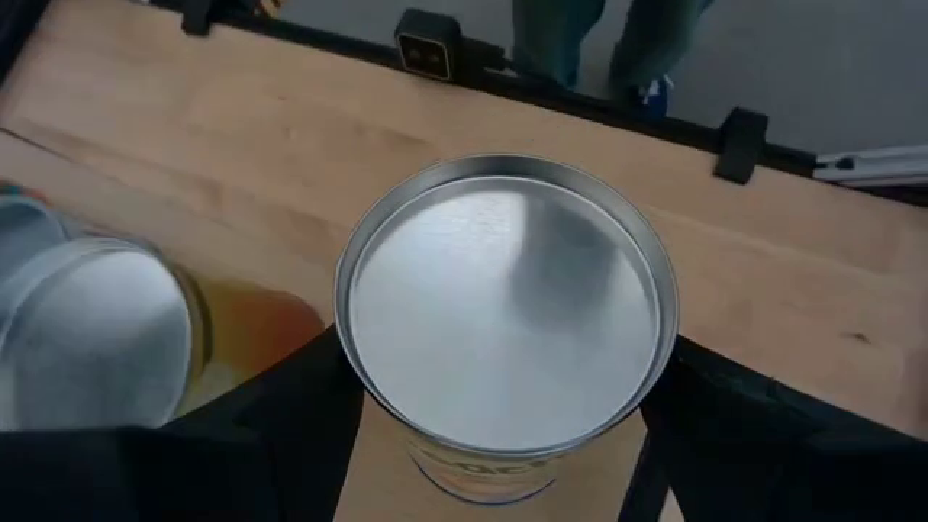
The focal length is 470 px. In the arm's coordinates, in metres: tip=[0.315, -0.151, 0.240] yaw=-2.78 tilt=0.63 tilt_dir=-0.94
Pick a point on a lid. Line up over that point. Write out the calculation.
Lid: pixel (506, 315)
Going straight down, the gripper lands at: (510, 347)
Offset right in the picture ≈ 0.001 m
Offset up in the picture ≈ 0.005 m
Picture right, in the arm's axes = (cos(yaw), sin(yaw)) = (cos(-2.78), sin(-2.78)) = (-0.935, -0.354)
Picture up, in the arm's axes = (-sin(yaw), cos(yaw)) = (0.354, -0.935)
Move = offset right · picture right + offset up · picture up = 0.001 · (-0.935, -0.354) + 0.005 · (0.354, -0.935) = (0.001, -0.005) m
Target = tip + move = (0.315, -0.151) + (0.001, -0.005) = (0.316, -0.156) m
Distance to move = √(0.001² + (-0.005)²) = 0.005 m
Already lined up (within 0.02 m)? 0.005 < 0.02, so yes
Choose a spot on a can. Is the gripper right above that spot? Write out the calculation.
Can: pixel (87, 341)
Going straight down, the gripper lands at: (510, 347)
Offset right in the picture ≈ -0.126 m
Offset up in the picture ≈ 0.004 m
Picture right, in the arm's axes = (cos(yaw), sin(yaw)) = (cos(-2.78), sin(-2.78)) = (-0.935, -0.354)
Picture up, in the arm's axes = (-sin(yaw), cos(yaw)) = (0.354, -0.935)
Move = offset right · picture right + offset up · picture up = -0.126 · (-0.935, -0.354) + 0.004 · (0.354, -0.935) = (0.119, 0.041) m
Target = tip + move = (0.315, -0.151) + (0.119, 0.041) = (0.434, -0.110) m
Distance to move = √(0.119² + 0.041²) = 0.126 m
Lined up (within 0.02 m)? 0.126 ≥ 0.02, so no
